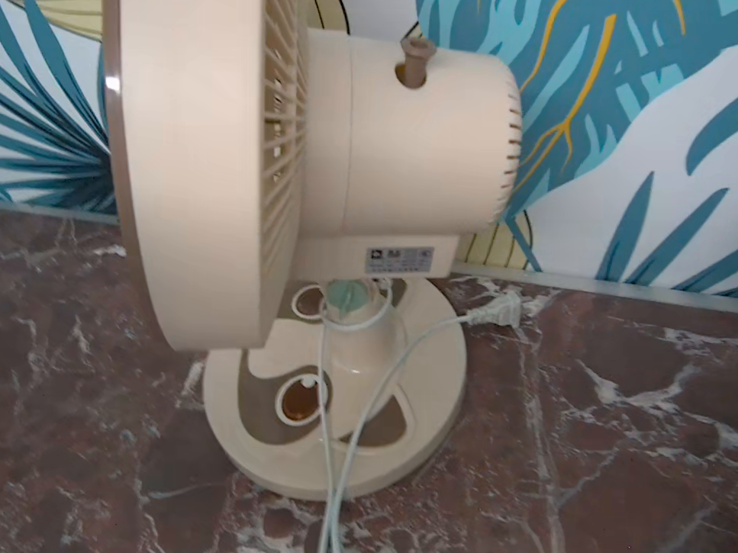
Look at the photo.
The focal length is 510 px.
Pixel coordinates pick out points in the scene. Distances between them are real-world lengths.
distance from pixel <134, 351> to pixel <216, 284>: 12.9 inches.
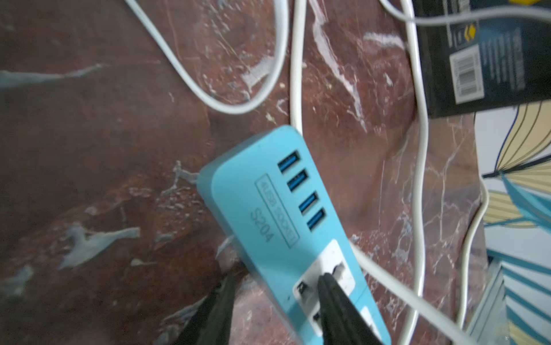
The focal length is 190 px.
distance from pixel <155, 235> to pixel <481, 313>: 19.6 inches.
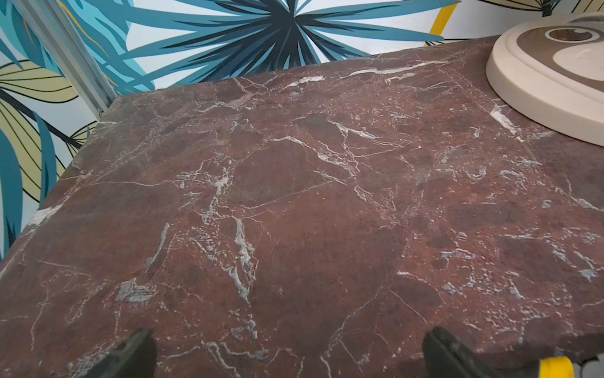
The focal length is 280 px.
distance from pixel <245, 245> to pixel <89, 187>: 7.6 inches.
